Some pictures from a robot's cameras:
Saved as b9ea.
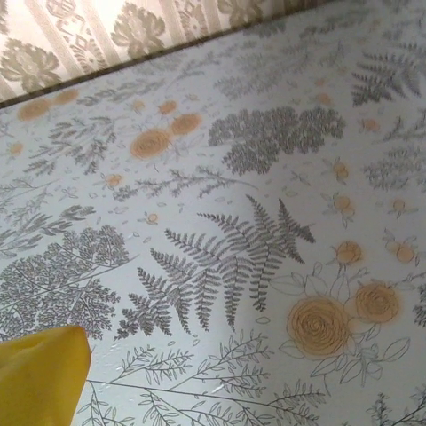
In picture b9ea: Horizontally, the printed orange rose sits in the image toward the right.
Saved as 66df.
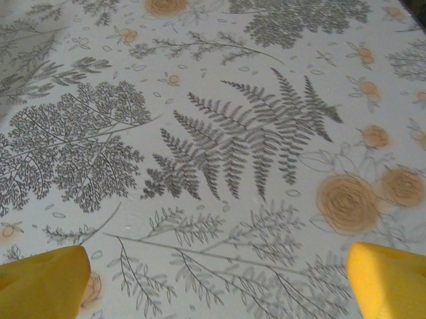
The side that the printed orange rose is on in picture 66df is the right.
